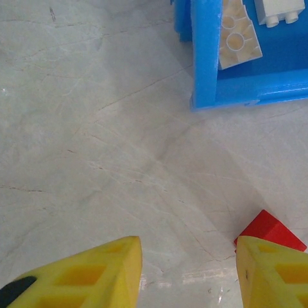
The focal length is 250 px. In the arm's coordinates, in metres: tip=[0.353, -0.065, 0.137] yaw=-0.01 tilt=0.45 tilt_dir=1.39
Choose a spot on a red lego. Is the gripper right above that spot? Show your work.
Red lego: at (267, 230)
Going straight down, the gripper lands at: (176, 195)
Offset right in the picture ≈ 0.067 m
Offset up in the picture ≈ -0.023 m
Picture right, in the arm's axes = (cos(yaw), sin(yaw)) = (cos(-0.01), sin(-0.01)) = (1.000, -0.010)
Picture up, in the arm's axes = (-sin(yaw), cos(yaw)) = (0.010, 1.000)
Move = offset right × picture right + offset up × picture up = 0.067 × (1.000, -0.010) + (-0.023) × (0.010, 1.000) = (0.067, -0.024) m
Target = tip + move = (0.353, -0.065) + (0.067, -0.024) = (0.420, -0.089) m
Distance to move = √(0.067² + (-0.024)²) = 0.071 m
Lined up (within 0.02 m)? 0.071 ≥ 0.02, so no
